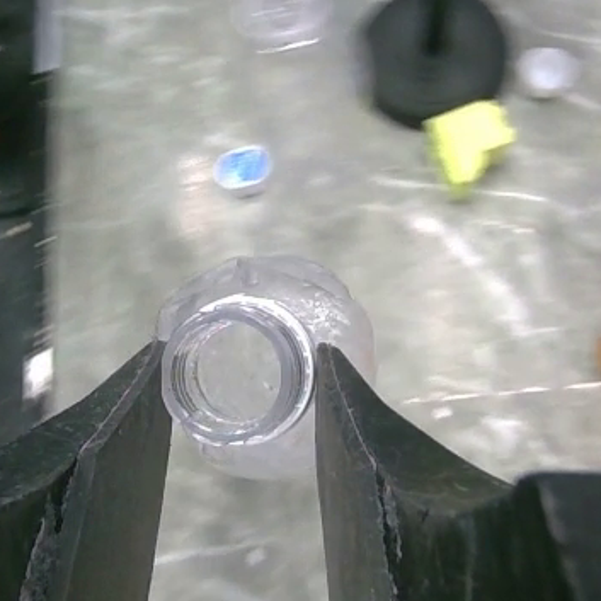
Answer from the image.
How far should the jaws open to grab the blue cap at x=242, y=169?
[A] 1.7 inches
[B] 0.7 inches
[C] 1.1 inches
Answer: A
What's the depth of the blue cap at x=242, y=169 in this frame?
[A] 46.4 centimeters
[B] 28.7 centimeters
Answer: A
